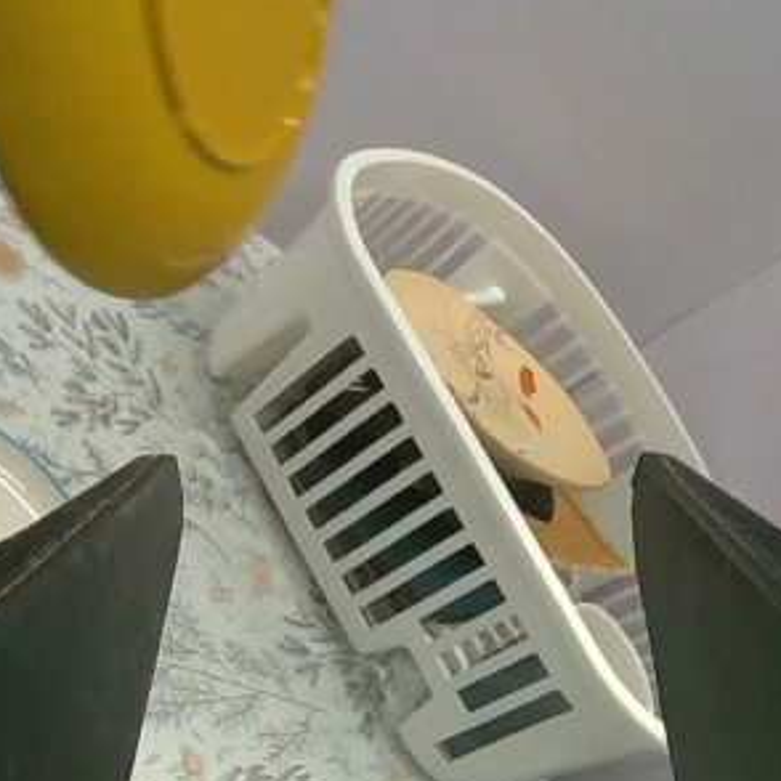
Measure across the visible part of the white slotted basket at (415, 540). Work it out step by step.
Physical size ≈ 33.9 cm
Opposite edges: (331, 195), (635, 752)
Size in pixels = √((635 - 331)² + (752 - 195)²) = 635 px
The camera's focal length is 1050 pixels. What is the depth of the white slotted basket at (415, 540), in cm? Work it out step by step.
Depth = focal length × physical size / size in pixels = 1050 × 33.9 / 635 = 56.1 cm
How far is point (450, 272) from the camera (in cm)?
81.6
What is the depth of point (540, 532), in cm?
70.9
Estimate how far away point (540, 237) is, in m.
0.801
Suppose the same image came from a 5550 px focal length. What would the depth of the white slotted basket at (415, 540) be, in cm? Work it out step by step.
Depth = focal length × physical size / size in pixels = 5550 × 33.9 / 635 = 296.3 cm
